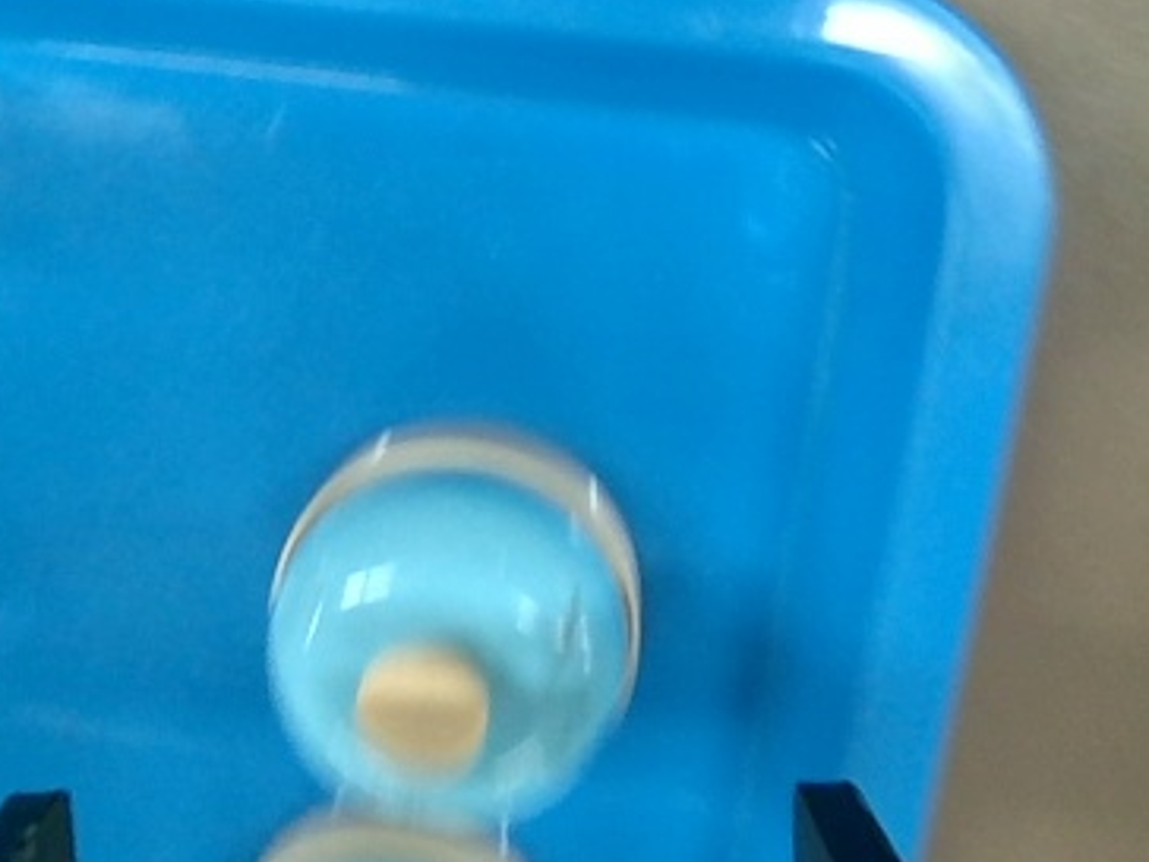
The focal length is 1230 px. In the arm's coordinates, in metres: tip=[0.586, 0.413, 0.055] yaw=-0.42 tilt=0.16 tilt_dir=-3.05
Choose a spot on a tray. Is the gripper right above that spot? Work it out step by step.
Tray: pixel (42, 216)
Where the gripper would land: (460, 738)
Gap right in the image ≈ -0.080 m
Gap up in the image ≈ 0.075 m
Image right, in the arm's axes = (cos(yaw), sin(yaw)) = (cos(-0.42), sin(-0.42)) = (0.913, -0.408)
Image up, in the arm's axes = (-sin(yaw), cos(yaw)) = (0.408, 0.913)
Move = gap right × image right + gap up × image up = -0.080 × (0.913, -0.408) + 0.075 × (0.408, 0.913) = (-0.042, 0.101) m
Goal = tip + move = (0.586, 0.413) + (-0.042, 0.101) = (0.544, 0.514) m
Length of the move = √((-0.042)² + 0.101²) = 0.109 m
Lined up (within 0.02 m)? 0.109 ≥ 0.02, so no
